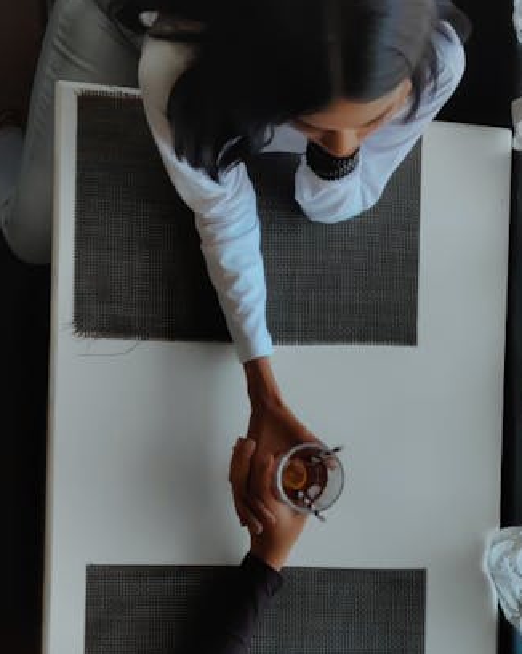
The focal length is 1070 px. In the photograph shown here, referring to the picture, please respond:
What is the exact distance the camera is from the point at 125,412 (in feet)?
4.06

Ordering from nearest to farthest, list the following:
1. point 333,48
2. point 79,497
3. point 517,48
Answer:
point 333,48 → point 79,497 → point 517,48

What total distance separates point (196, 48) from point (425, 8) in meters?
0.22

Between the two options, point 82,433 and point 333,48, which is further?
point 82,433

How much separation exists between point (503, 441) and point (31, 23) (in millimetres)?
1035

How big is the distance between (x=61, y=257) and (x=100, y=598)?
39 centimetres

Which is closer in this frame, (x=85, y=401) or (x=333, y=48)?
(x=333, y=48)

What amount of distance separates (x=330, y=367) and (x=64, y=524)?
371 millimetres

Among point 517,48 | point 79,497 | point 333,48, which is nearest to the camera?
point 333,48

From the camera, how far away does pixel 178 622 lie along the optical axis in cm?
124

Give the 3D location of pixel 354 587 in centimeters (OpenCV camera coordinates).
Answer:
(12, 32, 131)

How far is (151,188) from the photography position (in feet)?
4.12

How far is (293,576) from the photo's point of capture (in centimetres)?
129

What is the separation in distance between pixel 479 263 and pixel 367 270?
154 mm

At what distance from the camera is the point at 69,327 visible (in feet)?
4.04

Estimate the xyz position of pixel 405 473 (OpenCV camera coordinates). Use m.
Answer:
(0.18, 0.19, 1.34)

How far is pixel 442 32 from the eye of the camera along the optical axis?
1.11 meters

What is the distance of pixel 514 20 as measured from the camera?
4.66 ft

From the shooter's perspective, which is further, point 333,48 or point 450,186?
point 450,186

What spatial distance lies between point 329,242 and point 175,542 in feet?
1.35

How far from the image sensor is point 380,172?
1.28m

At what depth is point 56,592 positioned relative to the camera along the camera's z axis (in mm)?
1208

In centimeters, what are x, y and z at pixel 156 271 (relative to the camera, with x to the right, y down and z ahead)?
(-12, -6, 126)
